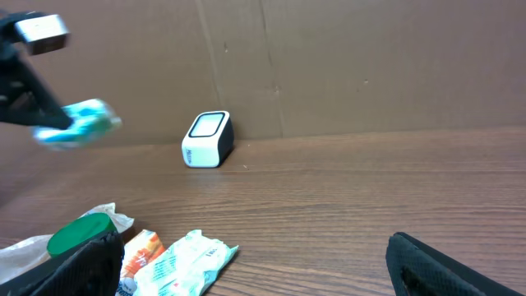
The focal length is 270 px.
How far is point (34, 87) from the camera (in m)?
0.286
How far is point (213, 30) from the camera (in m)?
0.602
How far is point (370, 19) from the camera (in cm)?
50.3
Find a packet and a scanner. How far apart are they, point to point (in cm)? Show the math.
Packet: at (80, 123), depth ≈ 30.7 cm
Scanner: at (208, 137), depth ≈ 57.0 cm
Difference in the image plane ≈ 9.9 cm
Depth difference = 57.0 - 30.7 = 26.3 cm
Straight-line distance = sqrt(difference in the image plane^2 + depth difference^2) = sqrt(9.9^2 + 26.3^2) = 28.1 cm
